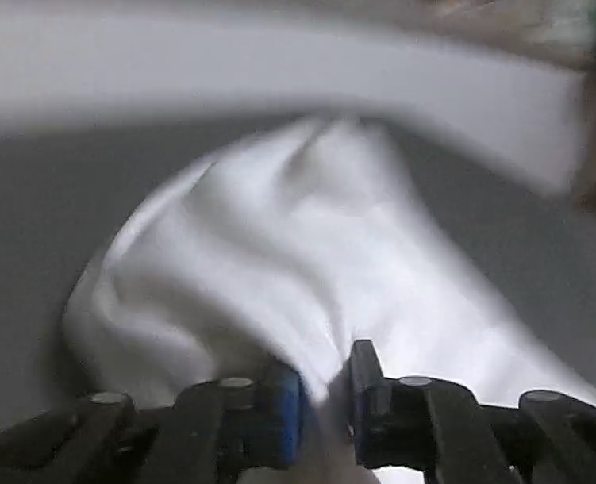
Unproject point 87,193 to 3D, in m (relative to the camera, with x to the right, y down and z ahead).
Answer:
(-0.135, -0.030, 0.369)

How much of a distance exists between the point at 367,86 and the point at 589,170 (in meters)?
0.96

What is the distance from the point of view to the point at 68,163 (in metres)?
0.40

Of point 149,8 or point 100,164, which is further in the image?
point 149,8

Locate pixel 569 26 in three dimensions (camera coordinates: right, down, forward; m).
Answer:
(0.541, -0.430, 1.060)

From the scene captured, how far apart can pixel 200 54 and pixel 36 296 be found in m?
0.37

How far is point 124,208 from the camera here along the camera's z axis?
1.200ft

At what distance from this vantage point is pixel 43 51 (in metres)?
0.47

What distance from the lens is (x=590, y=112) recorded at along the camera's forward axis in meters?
1.32

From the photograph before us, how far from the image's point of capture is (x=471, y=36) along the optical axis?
0.85m

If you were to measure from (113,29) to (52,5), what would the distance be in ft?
0.21

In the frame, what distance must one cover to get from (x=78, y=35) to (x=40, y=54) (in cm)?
3.8

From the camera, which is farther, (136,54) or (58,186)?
(136,54)

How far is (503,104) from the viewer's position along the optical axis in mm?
1023

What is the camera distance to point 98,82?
522 millimetres

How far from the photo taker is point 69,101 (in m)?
0.51
